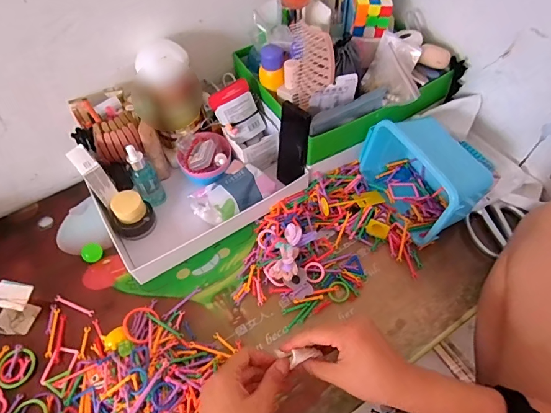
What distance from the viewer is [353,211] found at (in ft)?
1.94

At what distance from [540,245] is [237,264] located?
1.233 feet

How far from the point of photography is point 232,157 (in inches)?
24.34

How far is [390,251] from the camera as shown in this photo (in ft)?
1.85

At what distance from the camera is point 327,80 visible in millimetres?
513

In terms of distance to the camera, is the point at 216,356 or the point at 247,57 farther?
the point at 247,57

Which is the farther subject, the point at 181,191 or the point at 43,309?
the point at 181,191

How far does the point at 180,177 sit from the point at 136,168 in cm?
10.5

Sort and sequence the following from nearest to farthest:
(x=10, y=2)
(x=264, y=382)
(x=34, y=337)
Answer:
1. (x=264, y=382)
2. (x=10, y=2)
3. (x=34, y=337)

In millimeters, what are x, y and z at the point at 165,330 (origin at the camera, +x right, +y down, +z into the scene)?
(-146, 164, 505)

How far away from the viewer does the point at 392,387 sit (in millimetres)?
358

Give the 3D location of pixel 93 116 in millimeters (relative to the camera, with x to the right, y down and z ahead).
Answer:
(-248, -123, 519)

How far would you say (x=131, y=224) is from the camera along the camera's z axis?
1.862ft

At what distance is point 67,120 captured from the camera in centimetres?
56.5

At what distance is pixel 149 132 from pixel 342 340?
1.300 ft

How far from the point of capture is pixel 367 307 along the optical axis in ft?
1.72

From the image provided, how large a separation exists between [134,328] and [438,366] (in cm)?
92.3

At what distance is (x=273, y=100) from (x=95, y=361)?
44.2 cm

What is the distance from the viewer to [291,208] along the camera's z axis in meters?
0.59

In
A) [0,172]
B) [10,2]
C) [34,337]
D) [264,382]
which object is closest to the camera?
[264,382]

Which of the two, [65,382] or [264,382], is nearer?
[264,382]

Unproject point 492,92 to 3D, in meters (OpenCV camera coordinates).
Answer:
(0.333, -0.175, 0.583)

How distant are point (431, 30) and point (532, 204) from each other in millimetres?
317
